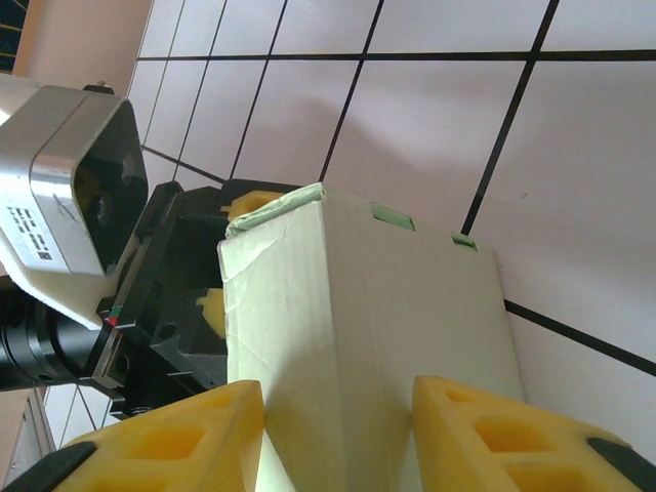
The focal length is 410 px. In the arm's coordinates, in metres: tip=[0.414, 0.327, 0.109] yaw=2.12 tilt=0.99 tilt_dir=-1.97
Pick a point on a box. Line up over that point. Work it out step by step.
Box: pixel (354, 299)
Spot straight below the gripper: (336, 399)
Offset right in the image ≈ 0.006 m
Offset up in the image ≈ 0.022 m
Image right, in the arm's axes = (cos(yaw), sin(yaw)) = (cos(2.12), sin(2.12)) = (-0.522, 0.853)
Image up, in the arm's axes = (-sin(yaw), cos(yaw)) = (-0.853, -0.522)
Move = offset right × image right + offset up × image up = 0.006 × (-0.522, 0.853) + 0.022 × (-0.853, -0.522) = (-0.022, -0.006) m
New position = tip + move = (0.414, 0.327) + (-0.022, -0.006) = (0.392, 0.321) m
Length of the move = √((-0.022)² + (-0.006)²) = 0.023 m
Lined up to begin with (within 0.02 m)? 0.023 ≥ 0.02, so no
